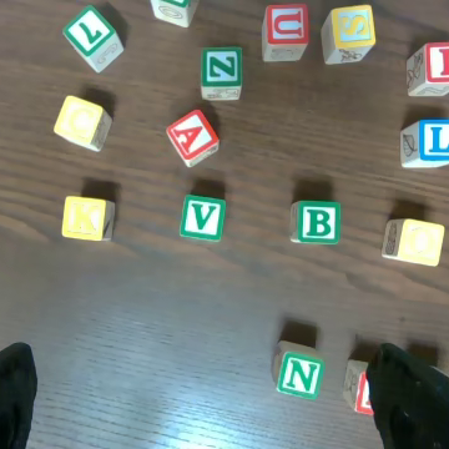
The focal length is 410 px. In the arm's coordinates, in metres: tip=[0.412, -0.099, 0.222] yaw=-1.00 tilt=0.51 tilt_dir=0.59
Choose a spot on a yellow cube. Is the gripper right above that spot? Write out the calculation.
Yellow cube: pixel (413, 236)
Spot straight below the gripper: (199, 281)
Offset right in the image ≈ 0.153 m
Offset up in the image ≈ 0.036 m
Image right, in the arm's axes = (cos(yaw), sin(yaw)) = (cos(-1.00), sin(-1.00)) = (0.540, -0.841)
Image up, in the arm's axes = (-sin(yaw), cos(yaw)) = (0.841, 0.540)
Move = offset right × image right + offset up × image up = 0.153 × (0.540, -0.841) + 0.036 × (0.841, 0.540) = (0.113, -0.109) m
New position = tip + move = (0.412, -0.099) + (0.113, -0.109) = (0.525, -0.208) m
Distance to move = √(0.113² + (-0.109)²) = 0.157 m
Lined up (within 0.02 m)? 0.157 ≥ 0.02, so no
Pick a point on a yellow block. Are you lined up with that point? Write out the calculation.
Yellow block: pixel (86, 210)
Spot straight below the gripper: (199, 281)
Offset right in the image ≈ -0.083 m
Offset up in the image ≈ 0.053 m
Image right, in the arm's axes = (cos(yaw), sin(yaw)) = (cos(-1.00), sin(-1.00)) = (0.540, -0.841)
Image up, in the arm's axes = (-sin(yaw), cos(yaw)) = (0.841, 0.540)
Move = offset right × image right + offset up × image up = -0.083 × (0.540, -0.841) + 0.053 × (0.841, 0.540) = (0.000, 0.098) m
New position = tip + move = (0.412, -0.099) + (0.000, 0.098) = (0.412, -0.001) m
Distance to move = √(0.000² + 0.098²) = 0.098 m
Lined up (within 0.02 m)? 0.098 ≥ 0.02, so no
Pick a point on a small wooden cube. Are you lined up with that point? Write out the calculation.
Small wooden cube: pixel (438, 61)
Spot straight below the gripper: (199, 281)
Offset right in the image ≈ 0.171 m
Offset up in the image ≈ 0.162 m
Image right, in the arm's axes = (cos(yaw), sin(yaw)) = (cos(-1.00), sin(-1.00)) = (0.540, -0.841)
Image up, in the arm's axes = (-sin(yaw), cos(yaw)) = (0.841, 0.540)
Move = offset right × image right + offset up × image up = 0.171 × (0.540, -0.841) + 0.162 × (0.841, 0.540) = (0.229, -0.056) m
New position = tip + move = (0.412, -0.099) + (0.229, -0.056) = (0.641, -0.155) m
Distance to move = √(0.229² + (-0.056)²) = 0.236 m
Lined up (within 0.02 m)? 0.236 ≥ 0.02, so no
